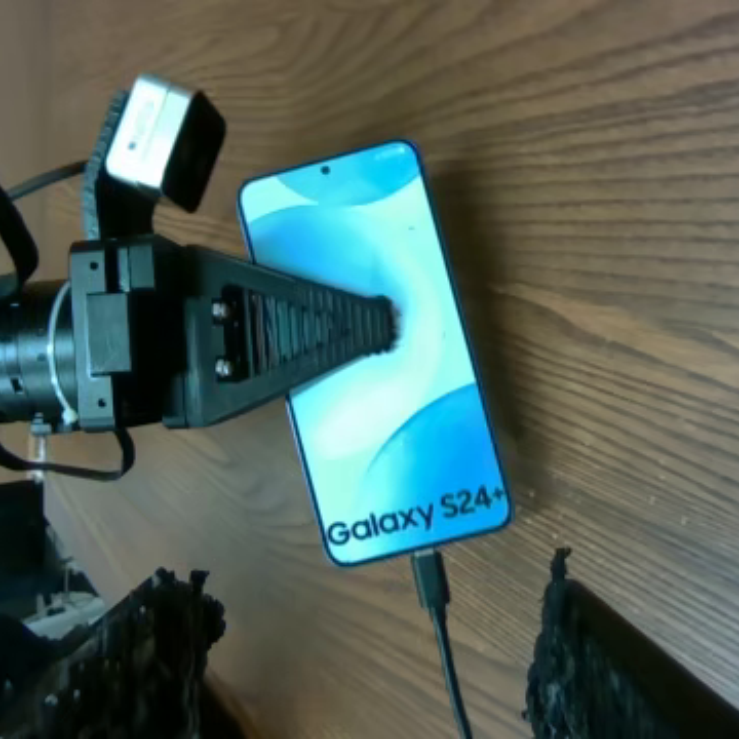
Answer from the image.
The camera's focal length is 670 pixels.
Distance from the fingertips to the phone seen at column 339, row 224: 19.1 cm.
